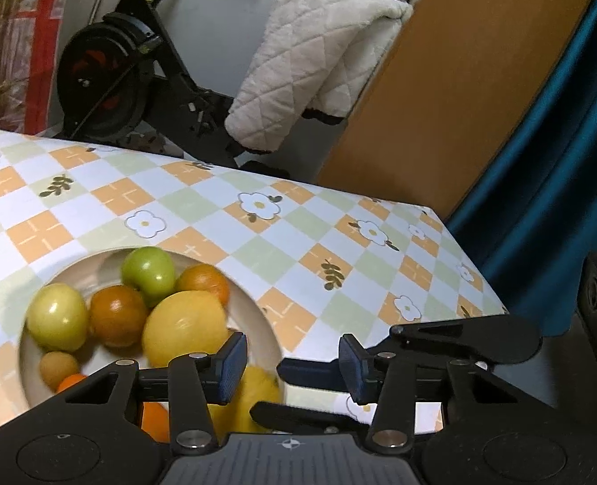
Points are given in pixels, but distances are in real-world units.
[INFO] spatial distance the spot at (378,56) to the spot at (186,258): 75.6 cm.
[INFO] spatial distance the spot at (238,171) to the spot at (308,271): 19.9 cm.
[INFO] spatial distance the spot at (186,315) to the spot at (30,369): 11.7 cm.
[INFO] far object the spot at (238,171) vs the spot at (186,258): The spot at (238,171).
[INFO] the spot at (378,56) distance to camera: 75.2 cm.
